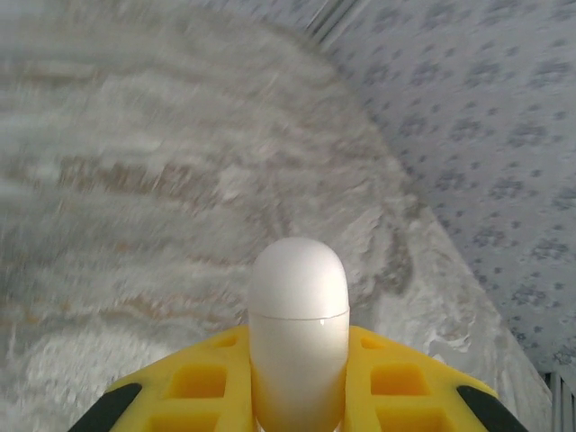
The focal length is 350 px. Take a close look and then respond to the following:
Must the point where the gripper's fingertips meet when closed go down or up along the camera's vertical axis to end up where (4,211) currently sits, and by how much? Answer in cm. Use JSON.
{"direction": "up", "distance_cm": 3.8}

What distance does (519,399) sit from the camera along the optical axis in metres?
0.463

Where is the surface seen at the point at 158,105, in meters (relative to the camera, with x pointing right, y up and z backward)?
(-0.116, 0.096, -0.305)

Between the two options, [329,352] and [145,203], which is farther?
[145,203]

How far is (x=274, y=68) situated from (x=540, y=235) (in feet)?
1.581

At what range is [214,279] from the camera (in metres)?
0.259

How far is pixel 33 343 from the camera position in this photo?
0.175m

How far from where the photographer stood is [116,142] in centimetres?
26.1

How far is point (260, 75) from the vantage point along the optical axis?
43.7 cm

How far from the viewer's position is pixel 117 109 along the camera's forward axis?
27.5 centimetres

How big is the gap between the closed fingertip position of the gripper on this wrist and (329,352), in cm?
2.4

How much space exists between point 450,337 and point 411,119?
0.375 metres

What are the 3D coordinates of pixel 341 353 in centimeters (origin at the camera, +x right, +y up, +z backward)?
(1.0, -2.8, -7.3)

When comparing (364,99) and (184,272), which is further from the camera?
(364,99)

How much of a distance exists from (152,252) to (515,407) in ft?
1.595

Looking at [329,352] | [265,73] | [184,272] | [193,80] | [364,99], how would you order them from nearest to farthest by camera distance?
[329,352]
[184,272]
[193,80]
[265,73]
[364,99]

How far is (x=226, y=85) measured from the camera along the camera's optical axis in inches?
15.05

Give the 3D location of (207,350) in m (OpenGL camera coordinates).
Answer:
(-0.019, -0.029, -0.077)

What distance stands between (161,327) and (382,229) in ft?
0.992

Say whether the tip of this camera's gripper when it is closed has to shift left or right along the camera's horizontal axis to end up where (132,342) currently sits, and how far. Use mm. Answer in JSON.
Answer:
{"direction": "left", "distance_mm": 94}

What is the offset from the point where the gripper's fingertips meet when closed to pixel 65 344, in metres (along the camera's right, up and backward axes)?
(-0.120, -0.032, -0.090)

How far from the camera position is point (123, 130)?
270 mm

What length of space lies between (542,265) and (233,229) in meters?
0.530

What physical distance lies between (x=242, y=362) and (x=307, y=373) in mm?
14

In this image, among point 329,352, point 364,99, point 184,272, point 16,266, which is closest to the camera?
point 329,352

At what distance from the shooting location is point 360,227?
1.365ft

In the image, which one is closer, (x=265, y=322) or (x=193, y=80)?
(x=265, y=322)
